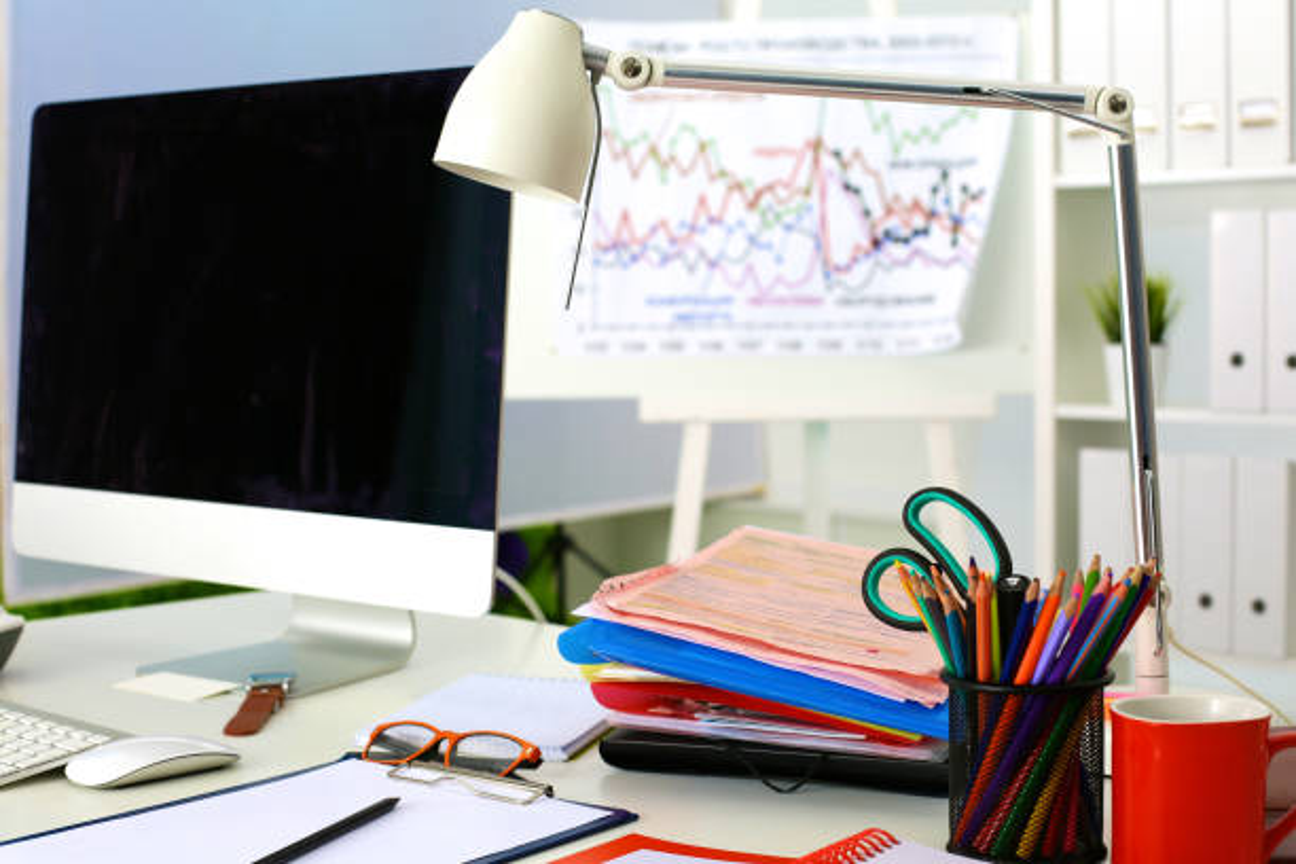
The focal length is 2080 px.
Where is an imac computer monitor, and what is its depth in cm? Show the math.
Position in the image: (267, 358)
Opposite edges: (195, 92), (352, 676)
Apparent size = √((352 − 195)² + (676 − 92)²) = 605 px
True size ≈ 51.8 cm
Depth = focal length × true size ÷ apparent size = 2080 × 51.8 ÷ 605 = 178.1 cm
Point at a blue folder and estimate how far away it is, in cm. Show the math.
Position in the image: (742, 674)
Opposite edges: (560, 636), (945, 725)
Apparent size = √((945 − 560)² + (725 − 636)²) = 395 px
True size ≈ 27.8 cm
Depth = focal length × true size ÷ apparent size = 2080 × 27.8 ÷ 395 = 146.4 cm
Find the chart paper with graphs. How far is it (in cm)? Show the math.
Position in the image: (788, 195)
Opposite edges: (555, 280), (1009, 123)
Apparent size = √((1009 − 555)² + (280 − 123)²) = 480 px
True size ≈ 77.8 cm
Depth = focal length × true size ÷ apparent size = 2080 × 77.8 ÷ 480 = 337.1 cm
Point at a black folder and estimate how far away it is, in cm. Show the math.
Position in the image: (769, 763)
Opposite edges: (600, 746), (947, 780)
Apparent size = √((947 − 600)² + (780 − 746)²) = 349 px
True size ≈ 24.7 cm
Depth = focal length × true size ÷ apparent size = 2080 × 24.7 ÷ 349 = 147.2 cm
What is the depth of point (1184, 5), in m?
3.12
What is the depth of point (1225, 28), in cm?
309.0
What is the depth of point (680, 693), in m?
1.50
